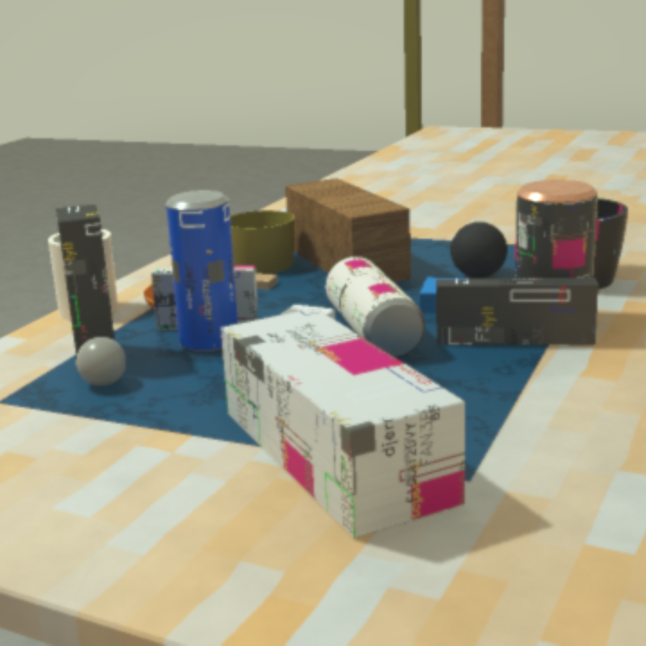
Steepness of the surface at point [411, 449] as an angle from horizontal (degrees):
90
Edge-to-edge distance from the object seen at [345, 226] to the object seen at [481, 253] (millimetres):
40
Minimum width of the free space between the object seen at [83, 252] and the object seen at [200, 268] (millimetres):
56
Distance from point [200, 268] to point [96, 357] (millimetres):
118
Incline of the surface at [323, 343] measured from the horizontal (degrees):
0
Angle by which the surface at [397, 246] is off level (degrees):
90
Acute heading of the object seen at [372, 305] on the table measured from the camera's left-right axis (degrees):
76
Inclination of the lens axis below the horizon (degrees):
20
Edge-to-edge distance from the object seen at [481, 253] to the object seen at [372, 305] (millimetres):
103
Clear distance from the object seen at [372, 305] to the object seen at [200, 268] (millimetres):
91
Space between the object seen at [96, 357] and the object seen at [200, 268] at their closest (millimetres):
67
